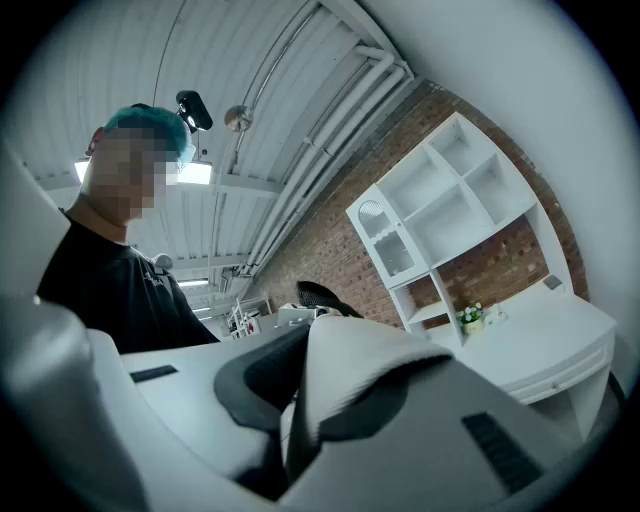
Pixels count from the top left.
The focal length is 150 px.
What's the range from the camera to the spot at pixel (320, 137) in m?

The depth is 1.08 meters.

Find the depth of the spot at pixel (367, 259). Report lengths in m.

About 1.37 meters from the camera.

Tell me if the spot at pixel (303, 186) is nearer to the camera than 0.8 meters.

no

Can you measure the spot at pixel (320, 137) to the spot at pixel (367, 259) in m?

Approximately 1.15 meters.

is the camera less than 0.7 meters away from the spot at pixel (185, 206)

no

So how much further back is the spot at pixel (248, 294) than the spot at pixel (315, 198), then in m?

2.39 meters farther.

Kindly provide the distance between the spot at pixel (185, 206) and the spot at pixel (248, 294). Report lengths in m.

Somewhere around 3.33 meters.

